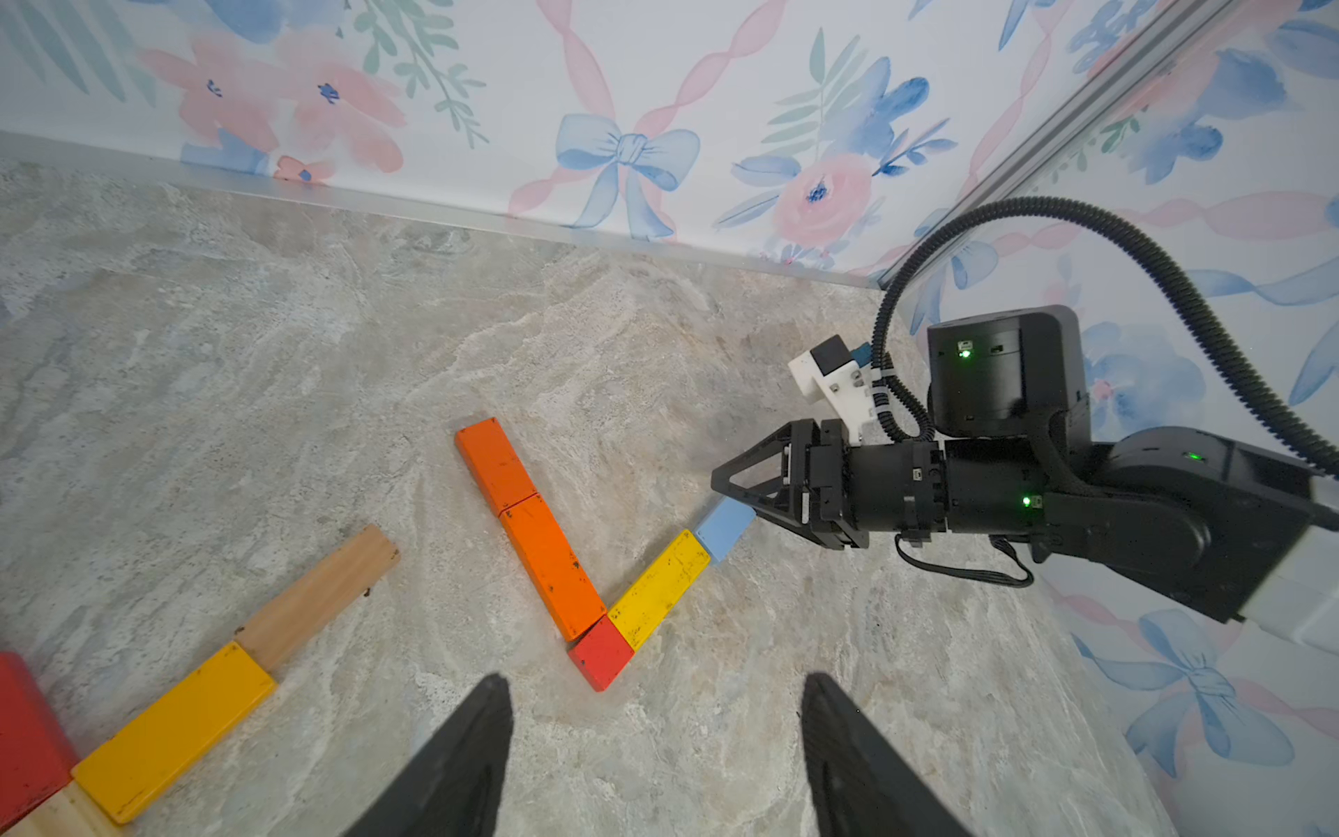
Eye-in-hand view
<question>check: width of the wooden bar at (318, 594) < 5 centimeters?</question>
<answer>Yep.</answer>
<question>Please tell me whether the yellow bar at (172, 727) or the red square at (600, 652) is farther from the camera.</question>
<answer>That would be the red square.</answer>
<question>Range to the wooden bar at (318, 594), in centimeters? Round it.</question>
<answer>Maybe 25 centimeters.</answer>
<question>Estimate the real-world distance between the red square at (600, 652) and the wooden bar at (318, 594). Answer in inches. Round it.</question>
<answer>Approximately 6 inches.</answer>
